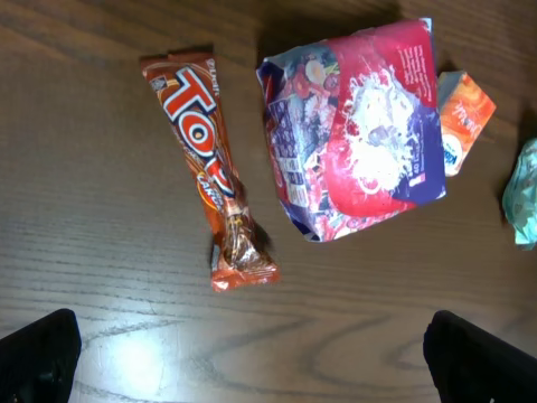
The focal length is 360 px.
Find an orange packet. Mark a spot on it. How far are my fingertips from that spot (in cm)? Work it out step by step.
Where the fingertips would meet: pixel (248, 331), depth ≈ 9.5 cm
Orange packet: pixel (179, 74), depth ≈ 23.4 cm
Ahead = object depth - fingertip depth = 23.4 - 9.5 = 13.9 cm
Right of the fingertips ≈ -4.6 cm
Down from the fingertips ≈ -11.6 cm
Straight-line distance = √(ahead² + right² + down²) = √(13.9² + (-4.6)² + (-11.6)²) = 18.7 cm
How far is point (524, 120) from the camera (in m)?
0.363
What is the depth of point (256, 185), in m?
0.288
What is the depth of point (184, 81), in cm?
23.4
